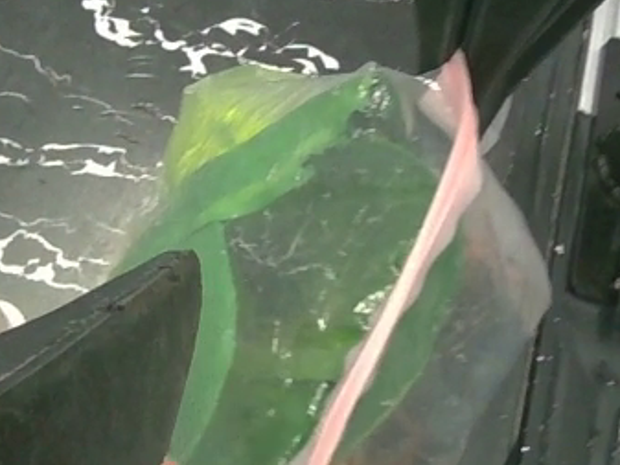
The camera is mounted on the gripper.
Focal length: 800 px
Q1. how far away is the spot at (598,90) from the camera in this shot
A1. 53.9 centimeters, roughly.

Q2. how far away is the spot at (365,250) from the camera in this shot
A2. 18.4 centimeters, roughly.

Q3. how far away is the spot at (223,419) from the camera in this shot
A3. 17.7 centimeters, roughly.

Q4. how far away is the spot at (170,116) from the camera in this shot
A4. 49.0 centimeters, roughly.

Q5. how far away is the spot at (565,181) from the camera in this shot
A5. 51.7 centimeters, roughly.

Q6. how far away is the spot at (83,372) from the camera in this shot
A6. 10.6 centimeters, roughly.

